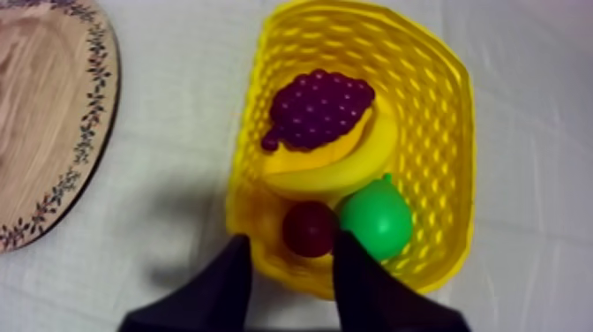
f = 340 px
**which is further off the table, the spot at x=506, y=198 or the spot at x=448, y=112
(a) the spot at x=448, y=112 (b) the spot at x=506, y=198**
(a) the spot at x=448, y=112

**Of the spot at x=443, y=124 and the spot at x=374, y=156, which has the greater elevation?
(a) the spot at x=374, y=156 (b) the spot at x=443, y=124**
(b) the spot at x=443, y=124

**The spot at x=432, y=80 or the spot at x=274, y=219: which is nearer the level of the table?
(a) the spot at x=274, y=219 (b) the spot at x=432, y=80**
(a) the spot at x=274, y=219

